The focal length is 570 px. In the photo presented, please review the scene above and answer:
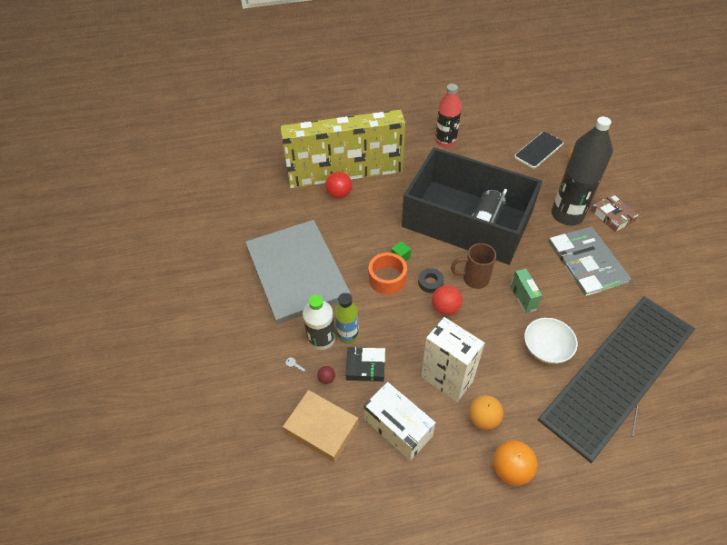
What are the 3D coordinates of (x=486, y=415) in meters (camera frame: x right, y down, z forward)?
(0.248, 0.288, 1.154)

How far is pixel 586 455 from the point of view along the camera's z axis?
3.770 ft

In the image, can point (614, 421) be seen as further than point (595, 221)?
No

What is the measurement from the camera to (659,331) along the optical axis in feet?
4.306

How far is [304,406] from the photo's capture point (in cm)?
120.0

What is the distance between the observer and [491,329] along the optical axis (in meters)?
1.343

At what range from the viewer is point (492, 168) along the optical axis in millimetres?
1498

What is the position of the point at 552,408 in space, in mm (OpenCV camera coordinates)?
(398, 287, 1210)

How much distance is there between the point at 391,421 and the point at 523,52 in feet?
4.821

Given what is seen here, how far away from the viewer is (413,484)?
1.135m

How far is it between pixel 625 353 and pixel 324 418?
0.683m

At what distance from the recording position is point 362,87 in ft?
6.250

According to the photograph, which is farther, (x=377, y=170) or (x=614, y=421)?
(x=377, y=170)

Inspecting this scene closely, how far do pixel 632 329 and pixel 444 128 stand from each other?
75.7 cm

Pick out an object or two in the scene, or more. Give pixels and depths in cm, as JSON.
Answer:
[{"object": "book", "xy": [589, 261], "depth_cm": 143.8}, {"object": "bottle", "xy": [448, 117], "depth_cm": 163.5}]

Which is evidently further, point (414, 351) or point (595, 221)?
point (595, 221)

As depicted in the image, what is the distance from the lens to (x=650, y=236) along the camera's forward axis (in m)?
1.501

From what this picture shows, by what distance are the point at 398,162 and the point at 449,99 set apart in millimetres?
223
